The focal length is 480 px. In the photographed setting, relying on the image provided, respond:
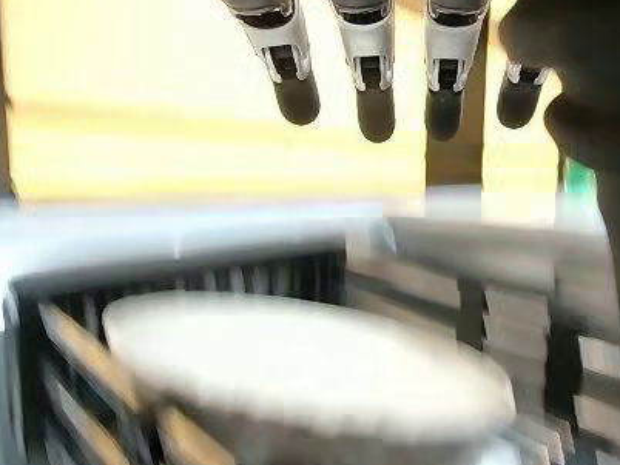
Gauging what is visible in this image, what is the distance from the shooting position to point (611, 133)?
0.057 m

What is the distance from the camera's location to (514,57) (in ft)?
0.213

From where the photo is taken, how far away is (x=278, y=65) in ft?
0.489

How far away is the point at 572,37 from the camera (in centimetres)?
5.3

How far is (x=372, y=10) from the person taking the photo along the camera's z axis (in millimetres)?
116

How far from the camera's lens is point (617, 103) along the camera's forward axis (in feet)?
0.178
